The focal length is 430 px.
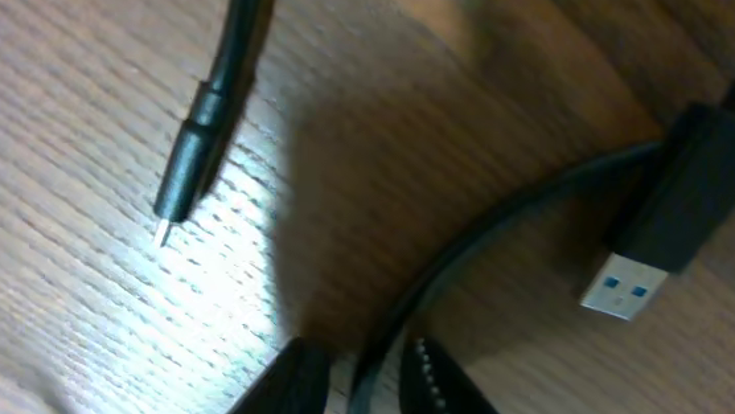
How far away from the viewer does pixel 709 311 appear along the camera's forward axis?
0.092 meters

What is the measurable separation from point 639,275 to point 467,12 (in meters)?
0.058

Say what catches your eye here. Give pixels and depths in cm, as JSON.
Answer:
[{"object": "black USB plug", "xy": [672, 217], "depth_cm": 7.4}]

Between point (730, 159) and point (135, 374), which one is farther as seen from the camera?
point (135, 374)

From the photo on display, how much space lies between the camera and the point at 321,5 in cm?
7.5

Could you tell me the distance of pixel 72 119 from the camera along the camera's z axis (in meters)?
0.083

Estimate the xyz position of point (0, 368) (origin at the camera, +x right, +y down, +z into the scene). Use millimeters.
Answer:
(-89, 39, 101)

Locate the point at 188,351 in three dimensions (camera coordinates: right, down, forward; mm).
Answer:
(-42, 33, 98)

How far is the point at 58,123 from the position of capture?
83 millimetres

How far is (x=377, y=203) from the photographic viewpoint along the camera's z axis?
0.086 metres

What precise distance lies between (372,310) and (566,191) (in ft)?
0.153

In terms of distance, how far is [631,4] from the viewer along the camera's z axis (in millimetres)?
74

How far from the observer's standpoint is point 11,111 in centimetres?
8.2

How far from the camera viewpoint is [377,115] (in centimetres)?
8.1

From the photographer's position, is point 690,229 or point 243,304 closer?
point 690,229

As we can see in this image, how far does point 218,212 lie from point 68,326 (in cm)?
4.8

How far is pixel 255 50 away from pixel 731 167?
83 mm
